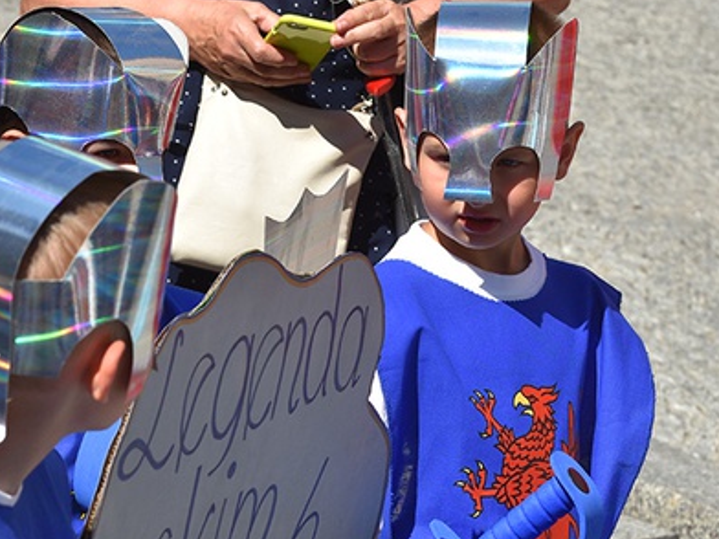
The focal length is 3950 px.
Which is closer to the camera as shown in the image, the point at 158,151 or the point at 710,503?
the point at 158,151

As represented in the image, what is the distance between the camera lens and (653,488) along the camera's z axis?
9.46 metres

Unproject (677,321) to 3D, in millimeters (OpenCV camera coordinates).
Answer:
(1017, 167, 12644)

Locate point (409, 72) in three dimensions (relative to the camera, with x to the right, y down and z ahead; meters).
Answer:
(0.07, -0.26, 5.30)

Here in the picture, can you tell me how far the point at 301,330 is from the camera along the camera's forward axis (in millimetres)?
4445

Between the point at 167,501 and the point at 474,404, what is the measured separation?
1.23 m

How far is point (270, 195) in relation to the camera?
20.3 ft

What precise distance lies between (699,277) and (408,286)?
8093 mm

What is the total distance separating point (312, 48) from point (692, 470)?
166 inches

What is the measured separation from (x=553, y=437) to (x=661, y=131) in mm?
10194

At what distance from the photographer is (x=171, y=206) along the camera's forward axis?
3.51m

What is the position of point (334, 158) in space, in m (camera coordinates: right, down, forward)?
(-0.04, -0.17, 6.21)

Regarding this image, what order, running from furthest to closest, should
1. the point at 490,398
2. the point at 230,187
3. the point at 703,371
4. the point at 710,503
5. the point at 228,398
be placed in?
1. the point at 703,371
2. the point at 710,503
3. the point at 230,187
4. the point at 490,398
5. the point at 228,398

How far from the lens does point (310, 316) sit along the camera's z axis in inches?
176

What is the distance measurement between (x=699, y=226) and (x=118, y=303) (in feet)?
35.3

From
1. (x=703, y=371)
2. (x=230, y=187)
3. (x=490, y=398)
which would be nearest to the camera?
(x=490, y=398)

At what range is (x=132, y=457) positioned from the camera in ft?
12.6

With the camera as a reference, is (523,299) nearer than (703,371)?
Yes

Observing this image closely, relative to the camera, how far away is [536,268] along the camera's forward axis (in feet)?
17.9

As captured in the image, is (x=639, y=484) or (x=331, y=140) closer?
(x=331, y=140)

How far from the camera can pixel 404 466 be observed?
518 cm

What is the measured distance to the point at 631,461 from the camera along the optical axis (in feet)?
17.4

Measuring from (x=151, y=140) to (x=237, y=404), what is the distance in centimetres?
134
